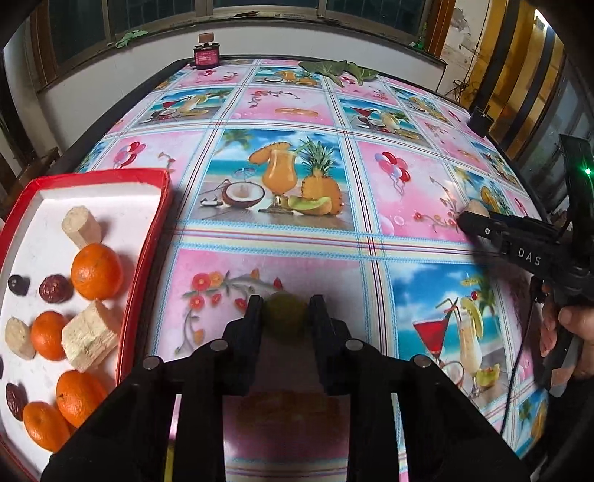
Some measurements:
Between the red-rimmed tray @ (163,207) and the point at (276,195), the one closer to the camera is the red-rimmed tray @ (163,207).
In camera coordinates, the point at (235,109) has a depth of 10.0 inches.
A straight line from the pale chunk @ (479,209) to the small green fruit @ (286,316) would be 8.8 inches long.
In this image, the depth of the patterned tablecloth @ (281,230) is roughly 6.3 inches.
The z-distance from the camera to the pale chunk @ (479,209) is 6.8 inches.
The depth of the small green fruit @ (286,316) is 4.3 inches.
